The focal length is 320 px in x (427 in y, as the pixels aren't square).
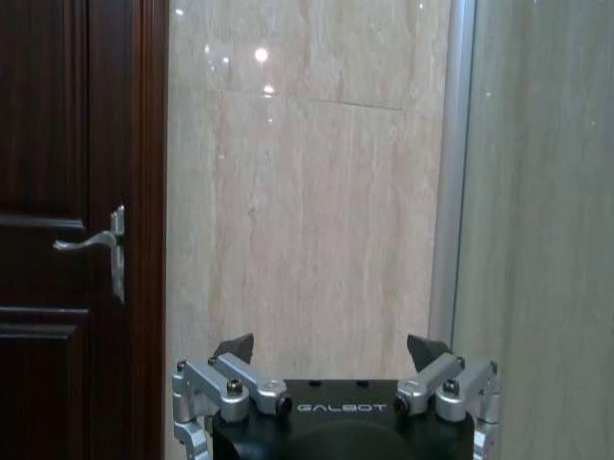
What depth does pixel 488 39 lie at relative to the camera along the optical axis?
0.570m

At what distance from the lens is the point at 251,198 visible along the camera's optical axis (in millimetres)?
574

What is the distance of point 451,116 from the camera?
574 millimetres

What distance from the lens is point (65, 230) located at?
2.107 ft

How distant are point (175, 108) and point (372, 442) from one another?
546mm

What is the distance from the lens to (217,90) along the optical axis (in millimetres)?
557

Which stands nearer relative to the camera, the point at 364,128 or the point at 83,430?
the point at 364,128

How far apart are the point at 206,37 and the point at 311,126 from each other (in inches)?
8.20

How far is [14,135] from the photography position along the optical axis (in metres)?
0.625

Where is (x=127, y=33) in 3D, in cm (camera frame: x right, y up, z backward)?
(-34.2, 28.3, -63.0)

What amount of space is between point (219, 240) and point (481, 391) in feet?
1.602

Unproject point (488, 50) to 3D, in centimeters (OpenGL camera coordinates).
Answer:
(32.4, 24.1, -57.2)

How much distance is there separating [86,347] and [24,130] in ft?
1.093

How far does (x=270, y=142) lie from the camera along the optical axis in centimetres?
57.1

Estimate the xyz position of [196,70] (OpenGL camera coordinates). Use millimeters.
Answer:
(-185, 202, -552)

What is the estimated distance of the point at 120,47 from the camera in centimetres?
63.1

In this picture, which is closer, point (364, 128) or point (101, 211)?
point (364, 128)

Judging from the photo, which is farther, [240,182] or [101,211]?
[101,211]

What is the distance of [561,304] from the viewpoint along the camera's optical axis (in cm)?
65.0

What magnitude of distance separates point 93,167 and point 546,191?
893 mm

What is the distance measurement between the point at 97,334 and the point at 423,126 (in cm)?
71.0
